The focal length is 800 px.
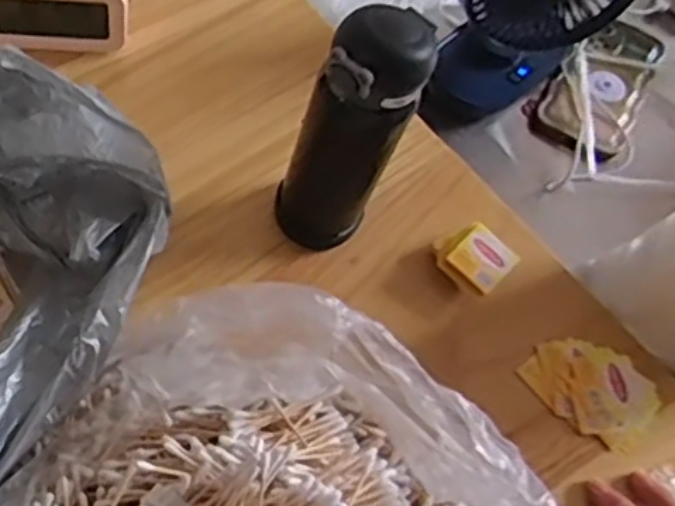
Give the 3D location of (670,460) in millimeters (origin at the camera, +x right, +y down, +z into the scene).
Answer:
(220, 143, 629)

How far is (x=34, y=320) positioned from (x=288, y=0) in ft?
1.39

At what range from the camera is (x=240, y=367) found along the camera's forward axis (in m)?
0.52

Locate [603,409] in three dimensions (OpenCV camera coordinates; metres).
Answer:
(0.180, 0.111, 0.632)

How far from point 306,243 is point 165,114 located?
18.1 centimetres

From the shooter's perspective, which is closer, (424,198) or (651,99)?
(424,198)

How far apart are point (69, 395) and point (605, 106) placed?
58.5cm

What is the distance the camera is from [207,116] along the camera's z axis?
0.69 m

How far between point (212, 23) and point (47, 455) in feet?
1.41

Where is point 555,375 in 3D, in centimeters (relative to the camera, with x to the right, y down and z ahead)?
(15.0, 8.9, 63.8)

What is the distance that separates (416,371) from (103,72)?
1.332 ft

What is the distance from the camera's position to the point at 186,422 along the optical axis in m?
0.49

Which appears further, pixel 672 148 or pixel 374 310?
pixel 672 148

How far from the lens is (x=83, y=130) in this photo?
467mm

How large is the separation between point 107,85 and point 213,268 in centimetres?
20.9

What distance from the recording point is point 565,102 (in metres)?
0.82

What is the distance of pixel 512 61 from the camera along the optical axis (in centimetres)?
80.8

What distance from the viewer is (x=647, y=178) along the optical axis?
0.81m

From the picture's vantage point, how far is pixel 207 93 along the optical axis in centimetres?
69.0

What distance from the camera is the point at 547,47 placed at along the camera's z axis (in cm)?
78.1

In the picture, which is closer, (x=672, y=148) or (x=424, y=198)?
(x=424, y=198)
